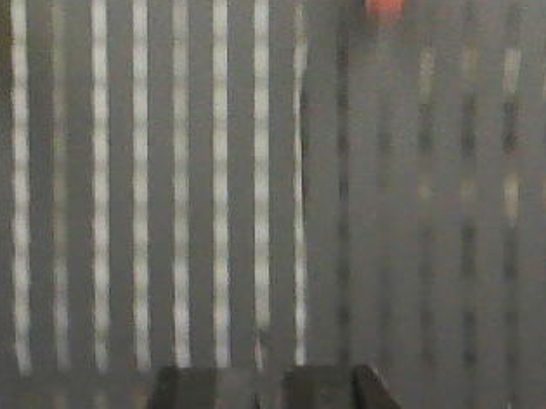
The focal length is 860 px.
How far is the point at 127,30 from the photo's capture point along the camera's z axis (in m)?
0.334

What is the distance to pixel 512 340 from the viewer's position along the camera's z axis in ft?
1.074

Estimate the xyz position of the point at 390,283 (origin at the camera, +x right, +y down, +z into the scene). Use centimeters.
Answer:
(4.5, 3.0, 33.0)

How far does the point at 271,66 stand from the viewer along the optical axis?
33.0 centimetres

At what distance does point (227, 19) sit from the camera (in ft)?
1.086

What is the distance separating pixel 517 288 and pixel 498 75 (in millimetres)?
81

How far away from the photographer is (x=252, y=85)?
33.1 centimetres

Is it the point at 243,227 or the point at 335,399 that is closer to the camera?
the point at 335,399

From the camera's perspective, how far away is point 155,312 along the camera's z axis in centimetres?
33.7

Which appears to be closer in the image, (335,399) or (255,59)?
(335,399)

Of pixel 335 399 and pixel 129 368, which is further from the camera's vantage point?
pixel 129 368

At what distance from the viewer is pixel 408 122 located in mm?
328

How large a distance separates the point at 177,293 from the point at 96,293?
0.033m

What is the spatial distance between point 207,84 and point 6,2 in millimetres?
86

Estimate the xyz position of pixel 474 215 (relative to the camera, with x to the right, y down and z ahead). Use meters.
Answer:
(0.076, 0.004, 0.327)

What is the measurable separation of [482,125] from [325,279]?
8.4cm

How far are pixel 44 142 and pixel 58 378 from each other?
9.4 cm

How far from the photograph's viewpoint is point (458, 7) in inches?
12.85

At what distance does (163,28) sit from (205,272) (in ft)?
0.318

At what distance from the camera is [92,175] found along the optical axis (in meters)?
0.337

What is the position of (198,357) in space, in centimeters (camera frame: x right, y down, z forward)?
(-2.9, 6.0, 33.6)
